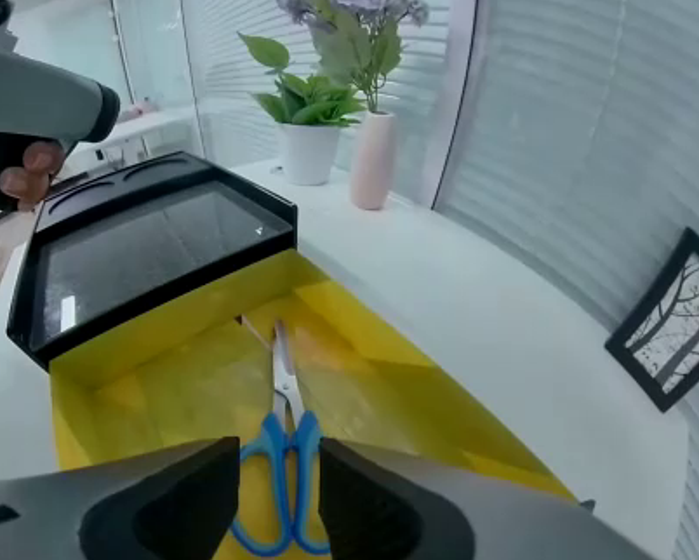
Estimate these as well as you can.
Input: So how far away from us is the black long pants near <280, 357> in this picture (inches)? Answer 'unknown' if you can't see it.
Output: unknown
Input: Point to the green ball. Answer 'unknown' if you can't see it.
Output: unknown
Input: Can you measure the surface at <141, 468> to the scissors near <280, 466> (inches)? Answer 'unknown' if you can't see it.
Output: around 3.4 inches
